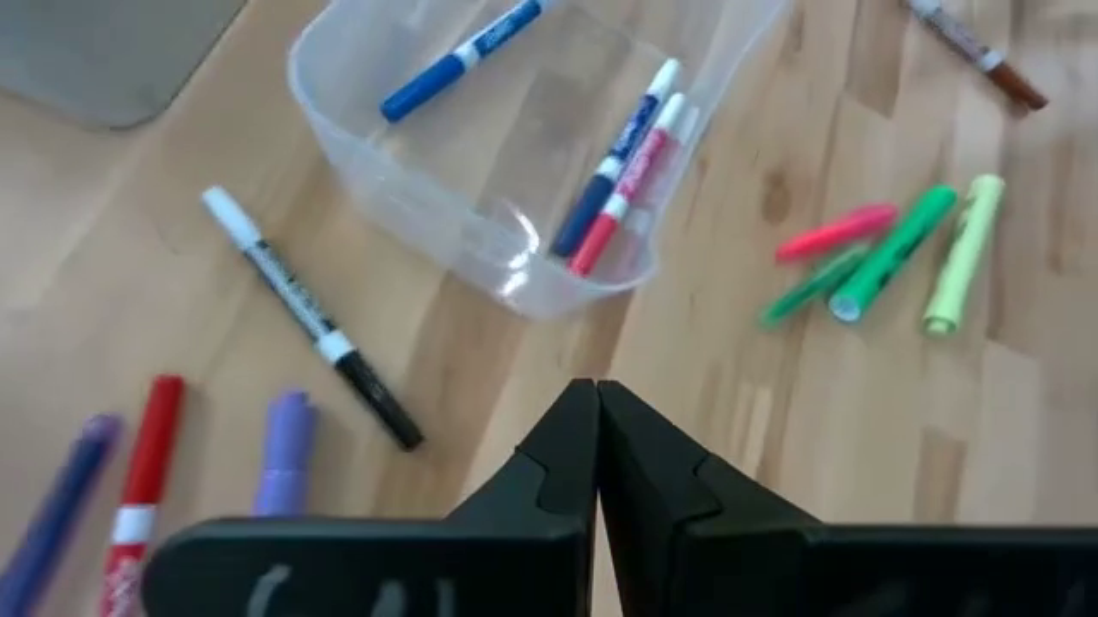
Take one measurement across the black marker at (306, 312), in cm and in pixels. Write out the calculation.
Physical size ~ 13.7 cm
Edge pixels: (207, 190), (416, 446)
Apparent size = sqrt((416 - 207)**2 + (446 - 190)**2) = 330 px
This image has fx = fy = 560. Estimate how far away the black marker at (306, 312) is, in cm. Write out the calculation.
Depth = focal length * physical size / apparent size = 560 * 13.7 / 330 = 23.2 cm
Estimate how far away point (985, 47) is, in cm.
39.1
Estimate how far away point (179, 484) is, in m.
0.20
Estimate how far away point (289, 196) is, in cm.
24.3
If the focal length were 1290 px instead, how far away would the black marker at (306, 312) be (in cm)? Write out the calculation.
Depth = focal length * physical size / apparent size = 1290 * 13.7 / 330 = 53.6 cm
